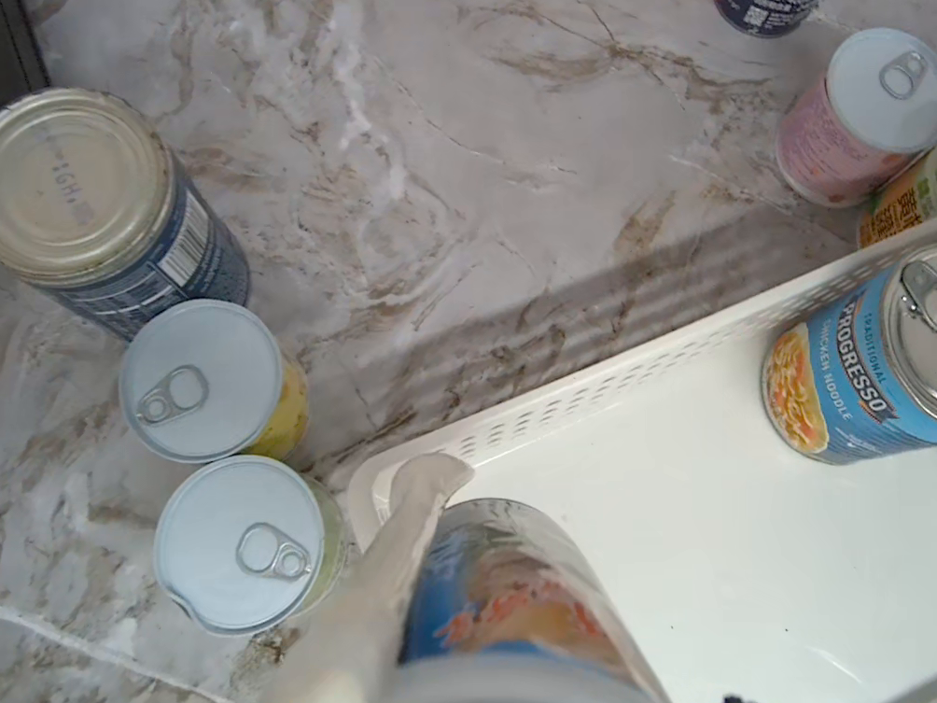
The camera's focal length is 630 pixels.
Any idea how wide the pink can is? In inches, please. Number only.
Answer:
2.6
